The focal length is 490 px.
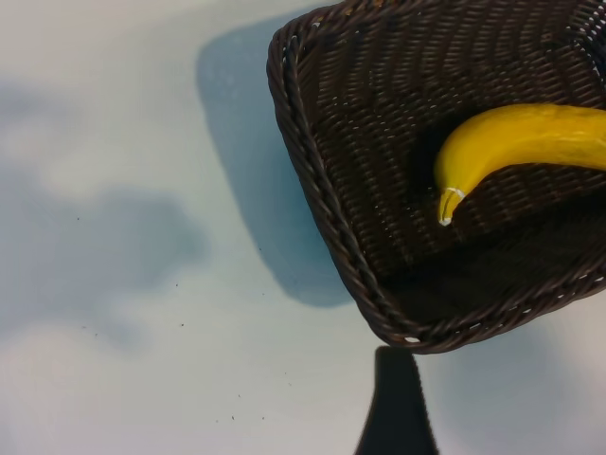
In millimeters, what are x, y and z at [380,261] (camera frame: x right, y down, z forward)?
(53, 34, 362)

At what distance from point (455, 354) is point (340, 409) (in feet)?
0.320

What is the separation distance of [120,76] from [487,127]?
0.909ft

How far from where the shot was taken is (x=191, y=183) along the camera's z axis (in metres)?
0.363

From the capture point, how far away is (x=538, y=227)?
383 millimetres

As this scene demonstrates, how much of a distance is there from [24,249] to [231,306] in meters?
0.143

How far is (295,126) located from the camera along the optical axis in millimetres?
284

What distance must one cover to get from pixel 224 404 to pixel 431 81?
29.1 cm

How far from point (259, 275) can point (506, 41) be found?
0.900ft

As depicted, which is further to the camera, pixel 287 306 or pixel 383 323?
pixel 287 306

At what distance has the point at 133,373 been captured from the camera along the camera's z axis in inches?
12.82

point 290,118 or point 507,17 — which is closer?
point 290,118

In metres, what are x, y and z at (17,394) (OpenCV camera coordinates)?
(-0.183, 0.113, 0.311)

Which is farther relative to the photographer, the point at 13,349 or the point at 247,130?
the point at 247,130

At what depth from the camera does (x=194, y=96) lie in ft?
1.245

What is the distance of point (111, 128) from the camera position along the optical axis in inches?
14.23

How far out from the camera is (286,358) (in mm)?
346

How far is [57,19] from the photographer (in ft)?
1.224

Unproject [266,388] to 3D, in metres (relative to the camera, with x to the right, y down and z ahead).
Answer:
(-0.029, 0.119, 0.339)

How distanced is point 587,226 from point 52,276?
37.8cm

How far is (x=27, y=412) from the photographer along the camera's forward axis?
309mm
